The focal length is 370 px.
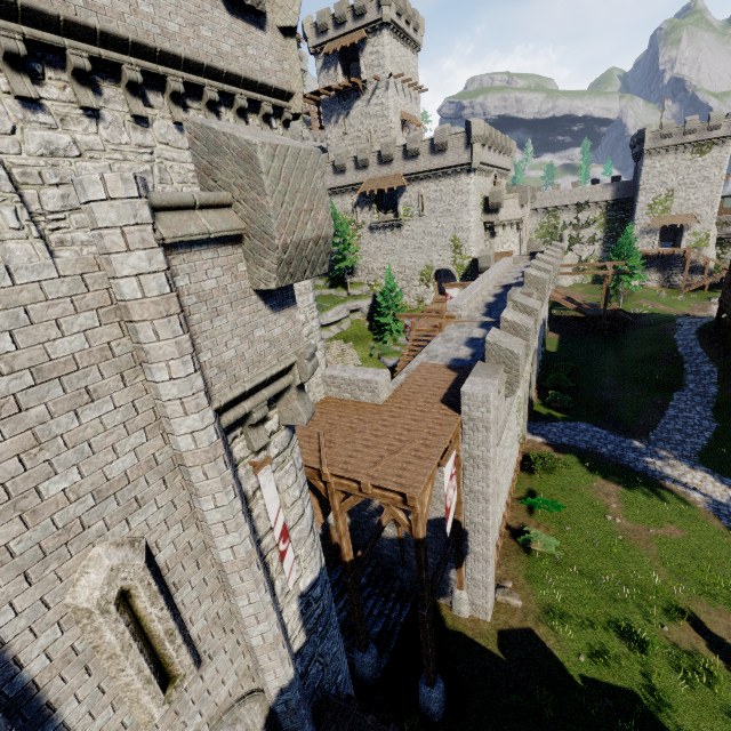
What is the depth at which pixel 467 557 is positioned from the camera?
1458cm

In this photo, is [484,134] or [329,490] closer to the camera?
[329,490]

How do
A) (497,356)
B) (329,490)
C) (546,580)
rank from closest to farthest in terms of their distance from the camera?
1. (329,490)
2. (497,356)
3. (546,580)

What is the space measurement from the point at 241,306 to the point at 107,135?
18.6ft

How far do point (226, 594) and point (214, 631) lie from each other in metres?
0.52

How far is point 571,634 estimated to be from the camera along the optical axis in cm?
1461

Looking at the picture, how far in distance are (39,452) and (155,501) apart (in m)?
1.52

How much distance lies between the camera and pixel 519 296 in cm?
1844

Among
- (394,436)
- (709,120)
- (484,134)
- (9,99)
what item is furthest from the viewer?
(709,120)

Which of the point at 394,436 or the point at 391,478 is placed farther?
the point at 394,436

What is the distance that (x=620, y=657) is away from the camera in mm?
13711

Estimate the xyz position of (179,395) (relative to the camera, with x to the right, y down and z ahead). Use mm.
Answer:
(-2238, 365, 4406)

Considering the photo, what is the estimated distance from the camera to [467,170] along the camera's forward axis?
37.0 meters

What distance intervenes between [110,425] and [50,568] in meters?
1.51

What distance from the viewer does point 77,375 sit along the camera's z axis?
12.7ft

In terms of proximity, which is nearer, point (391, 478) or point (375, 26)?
point (391, 478)

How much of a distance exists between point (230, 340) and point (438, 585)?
10635 millimetres

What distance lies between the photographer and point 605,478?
73.9ft

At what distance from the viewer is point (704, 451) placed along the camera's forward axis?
23375 millimetres

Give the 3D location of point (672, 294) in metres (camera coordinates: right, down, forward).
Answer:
(46.86, -10.91, 55.84)

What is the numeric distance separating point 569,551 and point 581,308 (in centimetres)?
3507

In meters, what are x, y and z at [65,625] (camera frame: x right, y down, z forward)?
(-3.25, 2.82, 3.96)

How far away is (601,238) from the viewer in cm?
6253
